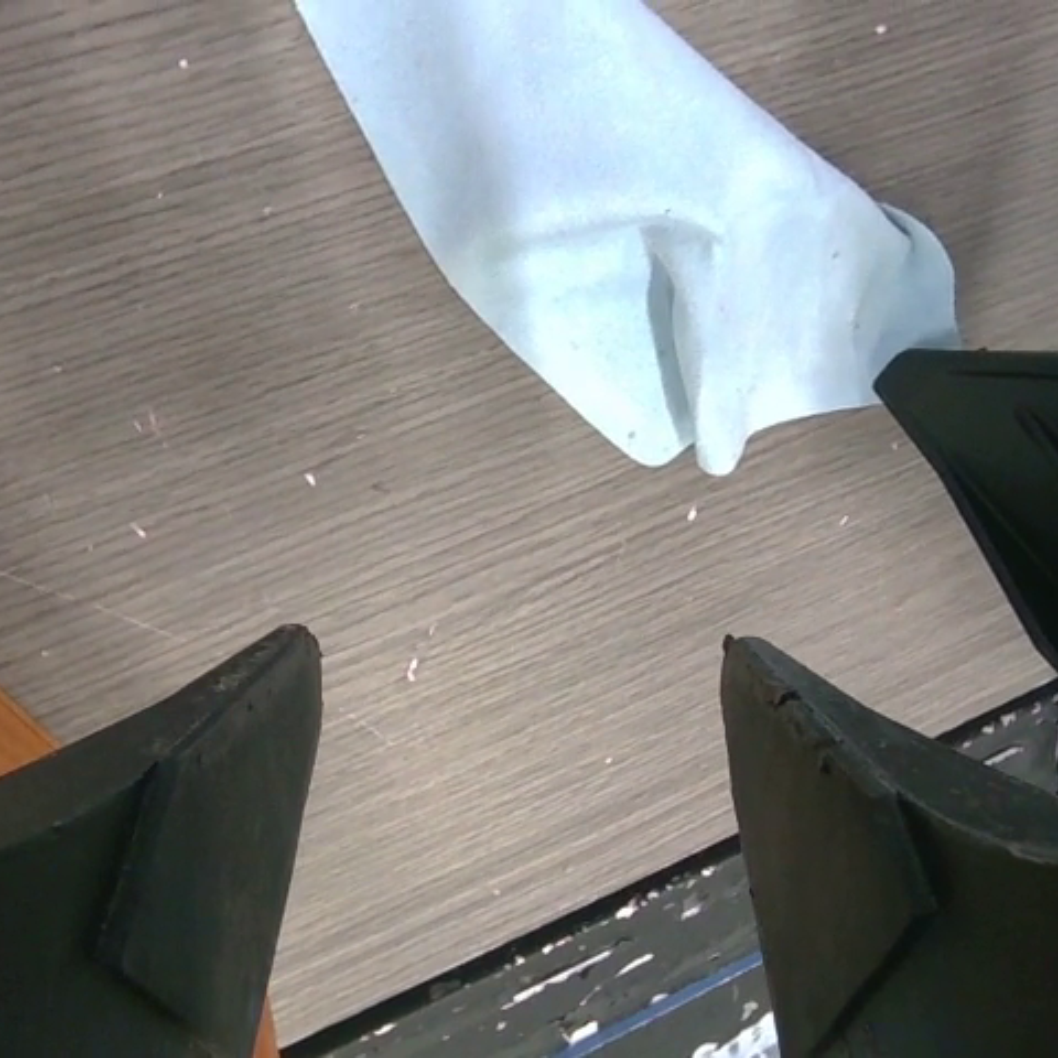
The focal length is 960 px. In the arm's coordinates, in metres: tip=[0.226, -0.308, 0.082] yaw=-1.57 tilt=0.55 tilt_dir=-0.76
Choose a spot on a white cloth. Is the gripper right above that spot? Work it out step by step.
White cloth: pixel (673, 258)
Going straight down, the gripper lands at: (398, 485)
Error right in the image: about 0.058 m
Error up in the image: about 0.045 m
Image right, in the arm's axes = (cos(yaw), sin(yaw)) = (cos(-1.57), sin(-1.57)) = (0.001, -1.000)
Image up, in the arm's axes = (-sin(yaw), cos(yaw)) = (1.000, 0.001)
Move = error right * image right + error up * image up = 0.058 * (0.001, -1.000) + 0.045 * (1.000, 0.001) = (0.045, -0.058) m
New position = tip + move = (0.226, -0.308) + (0.045, -0.058) = (0.271, -0.366) m
Distance to move = sqrt(0.045^2 + (-0.058)^2) = 0.073 m
Lined up (within 0.02 m)? 0.073 >= 0.02, so no
